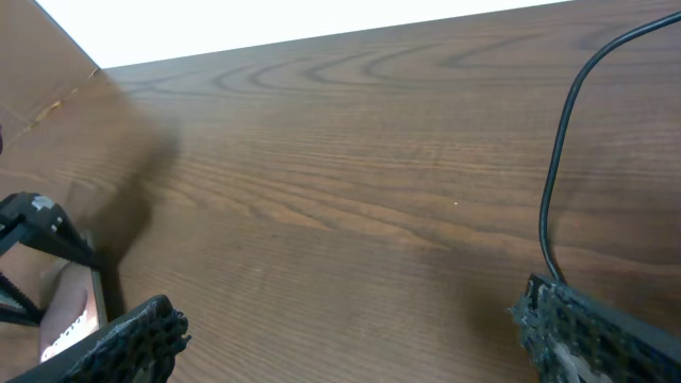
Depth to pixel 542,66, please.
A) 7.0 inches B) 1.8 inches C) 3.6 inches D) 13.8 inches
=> D
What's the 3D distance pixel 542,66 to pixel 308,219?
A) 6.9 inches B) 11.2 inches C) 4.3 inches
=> B
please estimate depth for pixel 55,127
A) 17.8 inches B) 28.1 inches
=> B
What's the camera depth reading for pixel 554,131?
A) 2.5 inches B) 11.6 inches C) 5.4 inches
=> B
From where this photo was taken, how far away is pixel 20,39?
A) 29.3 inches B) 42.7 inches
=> A
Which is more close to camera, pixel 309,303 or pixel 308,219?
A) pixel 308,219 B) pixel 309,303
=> B
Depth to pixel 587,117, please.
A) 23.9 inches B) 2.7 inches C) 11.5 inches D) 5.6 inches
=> C
